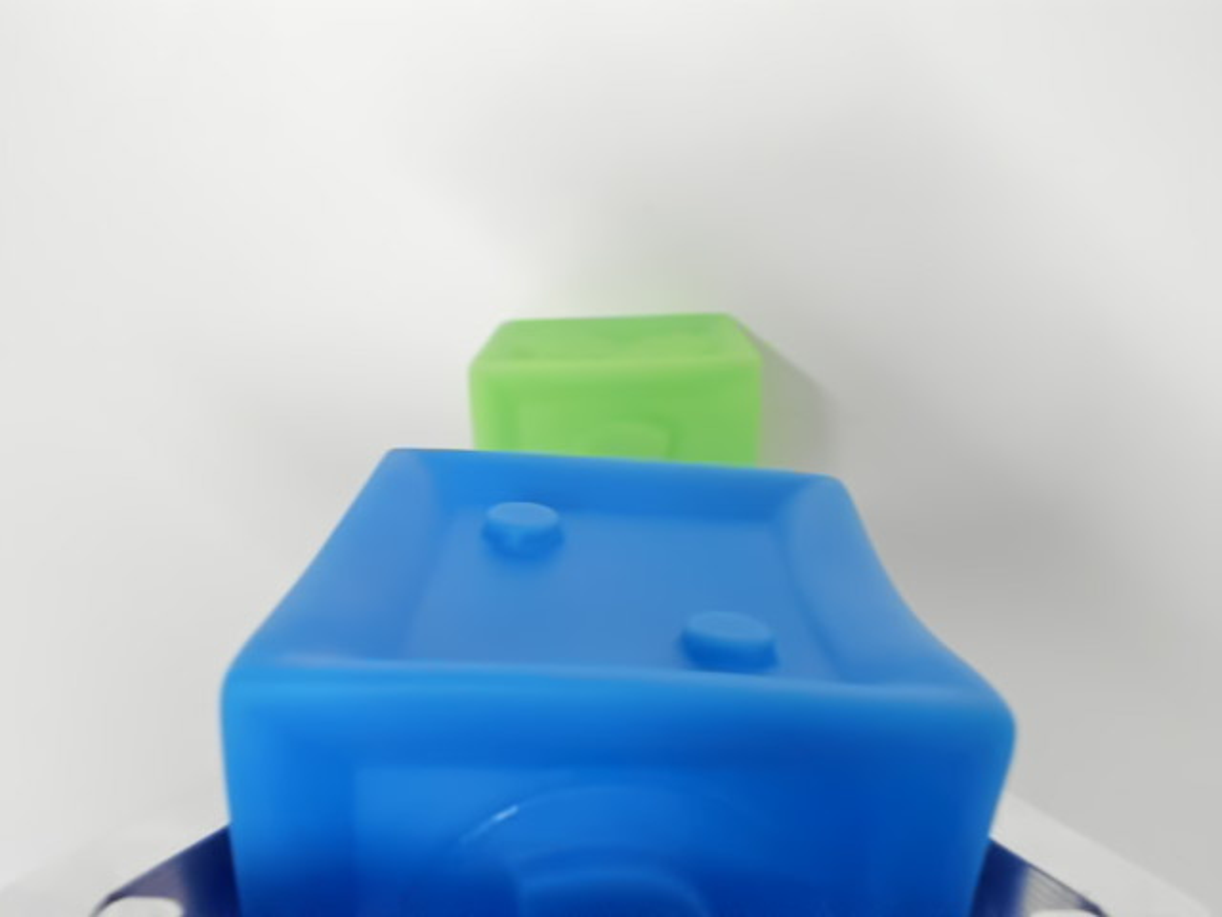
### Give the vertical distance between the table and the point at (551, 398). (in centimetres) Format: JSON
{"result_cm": 5}

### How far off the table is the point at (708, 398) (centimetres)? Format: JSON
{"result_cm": 5}

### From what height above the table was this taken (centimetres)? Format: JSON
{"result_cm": 23}

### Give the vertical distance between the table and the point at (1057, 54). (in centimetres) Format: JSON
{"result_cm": 0}

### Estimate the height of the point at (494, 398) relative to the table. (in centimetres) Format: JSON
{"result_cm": 5}

